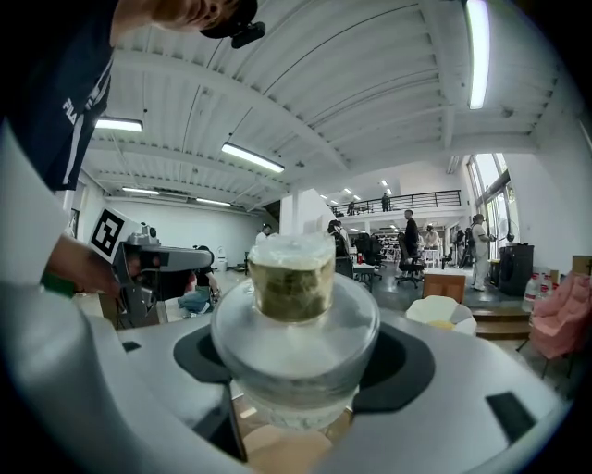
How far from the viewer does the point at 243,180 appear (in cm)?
363.6

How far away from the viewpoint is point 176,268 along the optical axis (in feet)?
0.51

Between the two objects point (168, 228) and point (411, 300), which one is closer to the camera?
point (411, 300)

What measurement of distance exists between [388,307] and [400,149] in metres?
2.94

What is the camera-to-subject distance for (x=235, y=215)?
5.69 m

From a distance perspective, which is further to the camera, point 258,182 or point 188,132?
point 258,182

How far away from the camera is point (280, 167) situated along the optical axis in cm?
246.0

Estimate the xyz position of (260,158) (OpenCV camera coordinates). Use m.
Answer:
(-0.665, -1.367, 2.164)

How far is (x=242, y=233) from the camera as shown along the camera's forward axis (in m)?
5.94

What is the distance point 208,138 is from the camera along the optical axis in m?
1.89

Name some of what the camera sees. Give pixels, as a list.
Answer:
- container (294, 301)

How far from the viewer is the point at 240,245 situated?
19.383 feet

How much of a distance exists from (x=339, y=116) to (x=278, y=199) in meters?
3.22

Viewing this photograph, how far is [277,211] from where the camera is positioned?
216.24 inches

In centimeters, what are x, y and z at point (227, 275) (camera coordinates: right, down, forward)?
(-266.8, 137.6, 475.3)

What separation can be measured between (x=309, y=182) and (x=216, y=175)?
249.5cm

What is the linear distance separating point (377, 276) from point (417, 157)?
2.97m

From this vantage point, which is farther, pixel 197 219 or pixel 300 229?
pixel 197 219
